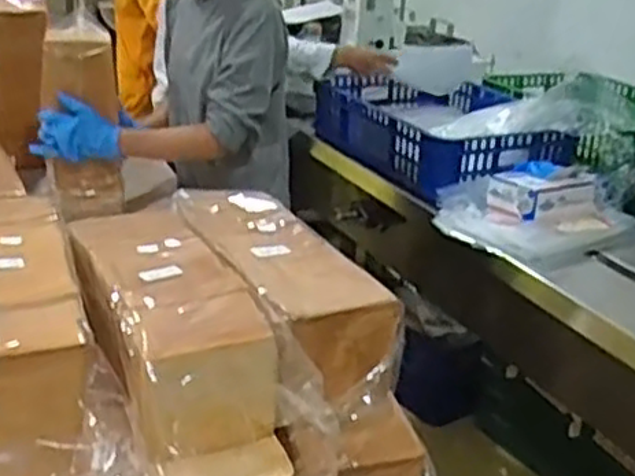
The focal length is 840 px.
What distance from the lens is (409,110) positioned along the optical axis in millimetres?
2288

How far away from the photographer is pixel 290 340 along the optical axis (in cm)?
78.7

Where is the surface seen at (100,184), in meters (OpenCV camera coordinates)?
(-0.421, -0.104, 1.632)

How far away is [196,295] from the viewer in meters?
0.841

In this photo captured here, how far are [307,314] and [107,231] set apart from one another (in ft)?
1.055

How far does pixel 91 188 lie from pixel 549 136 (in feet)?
3.173

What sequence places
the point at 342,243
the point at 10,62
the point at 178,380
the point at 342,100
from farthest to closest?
the point at 342,243 > the point at 342,100 > the point at 10,62 > the point at 178,380

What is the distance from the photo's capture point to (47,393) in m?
0.752

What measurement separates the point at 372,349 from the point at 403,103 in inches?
59.60

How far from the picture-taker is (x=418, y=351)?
2.617m

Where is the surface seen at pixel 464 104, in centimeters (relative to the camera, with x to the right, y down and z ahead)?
(39.4, -35.8, 222.9)

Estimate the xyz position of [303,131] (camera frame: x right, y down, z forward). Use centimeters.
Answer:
(-3.7, -29.2, 227.5)

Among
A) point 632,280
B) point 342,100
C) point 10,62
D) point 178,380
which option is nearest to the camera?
point 178,380

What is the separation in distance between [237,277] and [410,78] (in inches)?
58.77

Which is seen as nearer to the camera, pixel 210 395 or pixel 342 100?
pixel 210 395

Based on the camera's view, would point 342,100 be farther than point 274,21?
Yes

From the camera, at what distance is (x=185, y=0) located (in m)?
1.706

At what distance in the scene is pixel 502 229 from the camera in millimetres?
1519

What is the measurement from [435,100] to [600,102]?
20.46 inches

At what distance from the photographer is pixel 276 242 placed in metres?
0.978

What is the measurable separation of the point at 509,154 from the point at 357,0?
4.053ft

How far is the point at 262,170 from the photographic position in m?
1.680

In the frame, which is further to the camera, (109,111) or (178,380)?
(109,111)
